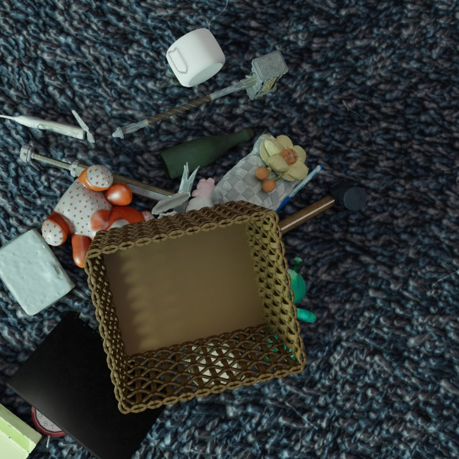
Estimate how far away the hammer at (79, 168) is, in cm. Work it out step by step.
Edge pixels: (19, 158), (193, 179)
True size parallel to the image plane ≈ 31.2 cm
Size in pixels = √((193 − 19)² + (179 − 158)²) = 175 px
Focal length ≈ 580 px
Distance = focal length × true size / size in pixels = 580 × 31.2 / 175 = 103.4 cm
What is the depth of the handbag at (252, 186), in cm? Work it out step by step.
Edge pixels: (283, 134), (220, 204)
True size parallel to the image plane ≈ 16.2 cm
Size in pixels = √((283 − 220)² + (204 − 134)²) = 94 px
Distance = focal length × true size / size in pixels = 580 × 16.2 / 94 = 100.0 cm
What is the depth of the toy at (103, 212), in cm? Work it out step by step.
Edge pixels: (47, 244), (125, 183)
True size parallel to the image plane ≈ 16.9 cm
Size in pixels = √((125 − 47)² + (244 − 183)²) = 99 px
Distance = focal length × true size / size in pixels = 580 × 16.9 / 99 = 99.0 cm
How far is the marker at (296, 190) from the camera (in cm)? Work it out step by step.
Edge pixels: (275, 211), (321, 165)
True size parallel to the image plane ≈ 12.0 cm
Size in pixels = √((321 − 275)² + (211 − 165)²) = 65 px
Distance = focal length × true size / size in pixels = 580 × 12.0 / 65 = 107.1 cm
